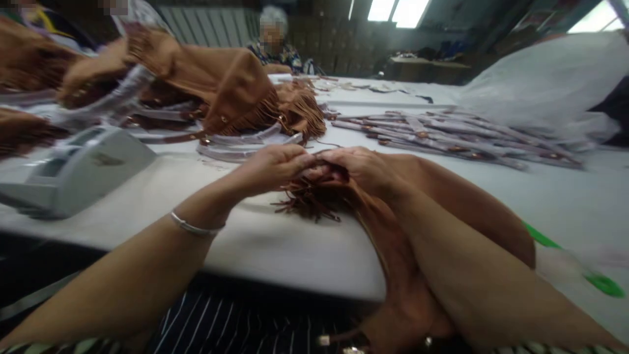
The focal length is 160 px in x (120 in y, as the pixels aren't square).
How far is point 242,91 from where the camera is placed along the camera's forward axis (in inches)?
15.31

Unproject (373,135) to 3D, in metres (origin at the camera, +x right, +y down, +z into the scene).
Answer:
(0.214, -0.182, 0.504)

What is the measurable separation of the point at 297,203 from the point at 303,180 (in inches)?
2.29

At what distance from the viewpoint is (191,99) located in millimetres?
456

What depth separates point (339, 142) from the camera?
483 mm

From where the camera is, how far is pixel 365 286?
20.6cm

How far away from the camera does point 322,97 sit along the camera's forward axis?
0.847m

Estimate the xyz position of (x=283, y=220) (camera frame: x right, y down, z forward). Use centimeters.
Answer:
(-4.1, 9.6, 26.2)

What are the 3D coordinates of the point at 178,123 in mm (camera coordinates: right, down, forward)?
(-439, -245, 529)

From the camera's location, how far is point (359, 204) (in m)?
0.268

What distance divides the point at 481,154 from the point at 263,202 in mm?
611

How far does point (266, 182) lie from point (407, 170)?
257 millimetres

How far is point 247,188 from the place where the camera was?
167 millimetres

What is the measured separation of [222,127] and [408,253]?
1.675 ft

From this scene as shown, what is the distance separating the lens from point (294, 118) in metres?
0.479

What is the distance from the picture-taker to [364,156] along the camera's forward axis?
0.604ft
